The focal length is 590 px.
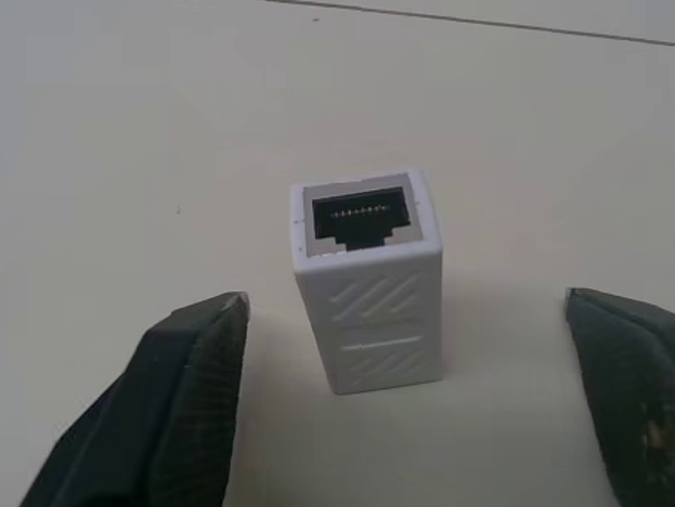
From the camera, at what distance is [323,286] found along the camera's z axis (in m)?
0.080

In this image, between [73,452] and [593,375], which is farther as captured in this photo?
[593,375]

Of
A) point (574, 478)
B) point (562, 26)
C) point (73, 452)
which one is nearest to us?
point (73, 452)

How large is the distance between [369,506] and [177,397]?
38 mm

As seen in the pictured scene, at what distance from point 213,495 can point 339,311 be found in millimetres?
30

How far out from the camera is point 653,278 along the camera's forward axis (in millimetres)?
104

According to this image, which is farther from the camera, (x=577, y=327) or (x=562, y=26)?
(x=562, y=26)

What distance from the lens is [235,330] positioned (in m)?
0.098

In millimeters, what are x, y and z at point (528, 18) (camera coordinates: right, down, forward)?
(56, -69, 168)

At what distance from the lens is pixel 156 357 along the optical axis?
7.4cm

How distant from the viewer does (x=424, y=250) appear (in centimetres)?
7.8

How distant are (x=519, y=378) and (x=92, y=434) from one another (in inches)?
2.61

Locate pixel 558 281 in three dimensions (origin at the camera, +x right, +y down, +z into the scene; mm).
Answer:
(41, 5, 107)

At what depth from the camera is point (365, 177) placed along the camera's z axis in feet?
0.281

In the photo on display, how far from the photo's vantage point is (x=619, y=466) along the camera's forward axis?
3.13 inches

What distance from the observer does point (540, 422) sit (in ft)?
0.301

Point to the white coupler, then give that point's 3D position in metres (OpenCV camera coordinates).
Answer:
(367, 280), at (0.004, 0.004, 0.080)

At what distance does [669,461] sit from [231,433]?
61 millimetres
